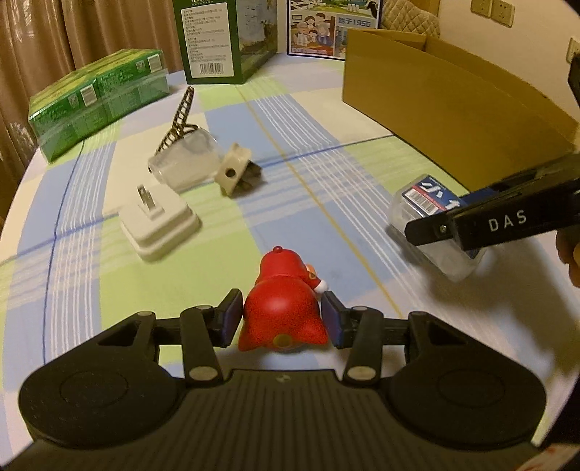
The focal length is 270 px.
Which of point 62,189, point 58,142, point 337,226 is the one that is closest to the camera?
point 337,226

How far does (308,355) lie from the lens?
164 millimetres

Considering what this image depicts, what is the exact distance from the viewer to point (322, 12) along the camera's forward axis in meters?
0.476

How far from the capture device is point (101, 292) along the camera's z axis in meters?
0.192

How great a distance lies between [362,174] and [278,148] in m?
0.104

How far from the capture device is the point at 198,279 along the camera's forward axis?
203 mm

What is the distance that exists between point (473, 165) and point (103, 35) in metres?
1.473

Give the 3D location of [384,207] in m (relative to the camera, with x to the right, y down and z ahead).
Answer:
(0.098, -0.023, 0.251)

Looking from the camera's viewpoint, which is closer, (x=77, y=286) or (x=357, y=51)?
(x=77, y=286)

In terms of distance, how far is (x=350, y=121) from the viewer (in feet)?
1.178

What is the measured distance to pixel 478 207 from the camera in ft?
0.355

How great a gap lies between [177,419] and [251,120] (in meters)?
0.373

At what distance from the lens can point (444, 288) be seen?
19.2cm

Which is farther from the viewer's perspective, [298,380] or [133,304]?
[133,304]

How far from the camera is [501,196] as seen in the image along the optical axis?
10.0cm

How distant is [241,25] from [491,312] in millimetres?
539

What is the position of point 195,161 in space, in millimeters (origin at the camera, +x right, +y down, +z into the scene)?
(-94, -74, 272)

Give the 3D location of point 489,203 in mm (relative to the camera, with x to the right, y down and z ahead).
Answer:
(98, -13, 101)

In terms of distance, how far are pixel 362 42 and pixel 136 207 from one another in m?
0.348

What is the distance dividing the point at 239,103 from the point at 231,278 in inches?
12.32

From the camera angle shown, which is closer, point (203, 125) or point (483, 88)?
point (483, 88)

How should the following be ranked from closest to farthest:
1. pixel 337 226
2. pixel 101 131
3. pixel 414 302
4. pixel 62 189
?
pixel 414 302, pixel 337 226, pixel 62 189, pixel 101 131

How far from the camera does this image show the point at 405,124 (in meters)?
0.312
